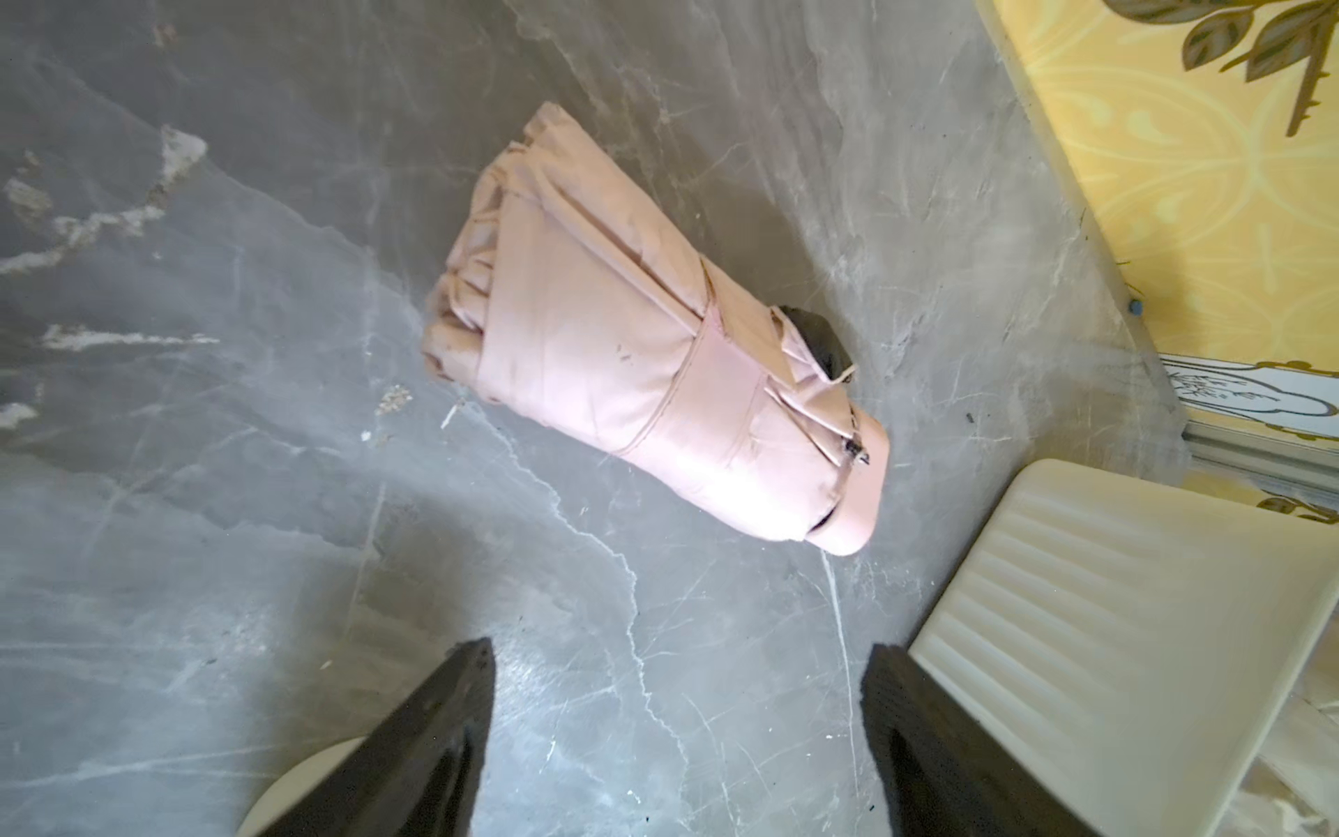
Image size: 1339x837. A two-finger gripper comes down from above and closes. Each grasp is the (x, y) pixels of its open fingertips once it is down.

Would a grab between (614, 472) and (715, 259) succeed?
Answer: Yes

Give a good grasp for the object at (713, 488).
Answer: [[633, 501], [743, 262]]

